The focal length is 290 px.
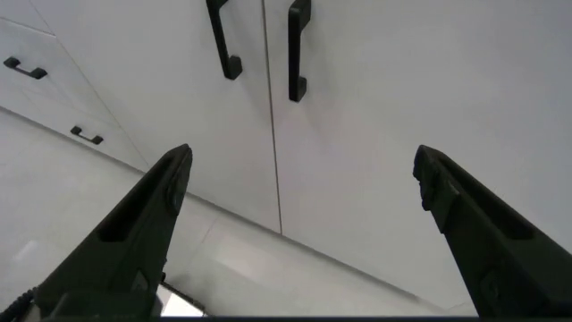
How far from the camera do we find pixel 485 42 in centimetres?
20.1

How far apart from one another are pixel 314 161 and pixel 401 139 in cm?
13.3

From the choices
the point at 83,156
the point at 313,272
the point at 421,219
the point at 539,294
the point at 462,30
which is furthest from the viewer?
the point at 83,156

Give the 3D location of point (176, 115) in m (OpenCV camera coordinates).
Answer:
(-0.177, -0.079, 0.483)

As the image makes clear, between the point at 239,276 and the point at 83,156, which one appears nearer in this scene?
the point at 239,276

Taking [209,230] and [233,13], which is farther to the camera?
[209,230]

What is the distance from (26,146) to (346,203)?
115.2 cm

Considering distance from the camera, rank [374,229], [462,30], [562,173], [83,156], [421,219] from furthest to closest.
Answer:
[83,156], [374,229], [421,219], [562,173], [462,30]

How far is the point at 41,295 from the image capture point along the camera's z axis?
0.204 feet

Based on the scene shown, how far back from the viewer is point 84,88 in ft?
1.861

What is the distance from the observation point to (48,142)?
3.323 feet

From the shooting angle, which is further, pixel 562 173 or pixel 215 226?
pixel 215 226

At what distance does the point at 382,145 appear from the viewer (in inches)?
12.80

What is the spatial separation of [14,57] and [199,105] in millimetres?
498

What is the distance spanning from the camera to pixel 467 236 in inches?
3.42

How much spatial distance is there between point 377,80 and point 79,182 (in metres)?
1.001

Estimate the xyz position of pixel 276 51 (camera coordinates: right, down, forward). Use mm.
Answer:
(-7, -113, 293)

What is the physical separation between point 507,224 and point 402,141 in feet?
0.780

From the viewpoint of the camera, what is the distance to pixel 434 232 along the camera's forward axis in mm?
407

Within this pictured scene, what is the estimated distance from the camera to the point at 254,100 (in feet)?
1.195

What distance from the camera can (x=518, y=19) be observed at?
0.183 m

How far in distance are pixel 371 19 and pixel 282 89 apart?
12.9 centimetres

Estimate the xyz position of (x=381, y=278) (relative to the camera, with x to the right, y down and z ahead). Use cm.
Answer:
(20.9, 24.8, 62.7)
